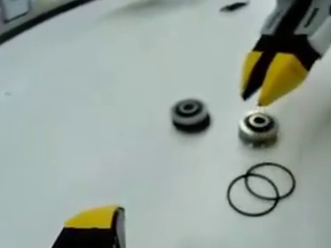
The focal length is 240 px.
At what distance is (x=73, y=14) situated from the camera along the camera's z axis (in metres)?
0.97

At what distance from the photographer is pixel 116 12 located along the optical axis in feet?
2.67

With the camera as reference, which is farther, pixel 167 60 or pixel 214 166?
pixel 167 60

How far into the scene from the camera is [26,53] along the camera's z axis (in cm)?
63.0

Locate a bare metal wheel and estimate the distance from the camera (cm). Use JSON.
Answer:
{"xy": [259, 127], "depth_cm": 22.5}

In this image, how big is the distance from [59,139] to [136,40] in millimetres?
323

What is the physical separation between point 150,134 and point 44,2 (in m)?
2.48

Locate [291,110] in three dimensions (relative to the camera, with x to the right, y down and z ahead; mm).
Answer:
(148, -15, 264)

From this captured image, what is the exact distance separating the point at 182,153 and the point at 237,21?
44.9cm

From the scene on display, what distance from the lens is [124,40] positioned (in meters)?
0.55

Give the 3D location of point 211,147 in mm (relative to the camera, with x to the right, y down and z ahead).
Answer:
(45, 24, 243)

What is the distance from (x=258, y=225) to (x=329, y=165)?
0.312 ft

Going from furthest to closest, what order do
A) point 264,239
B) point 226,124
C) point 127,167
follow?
point 226,124, point 127,167, point 264,239

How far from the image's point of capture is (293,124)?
0.24 metres

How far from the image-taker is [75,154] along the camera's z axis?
268 mm

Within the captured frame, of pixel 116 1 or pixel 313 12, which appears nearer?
pixel 313 12

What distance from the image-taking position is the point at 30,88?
42.9cm

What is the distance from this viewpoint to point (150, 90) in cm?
34.7
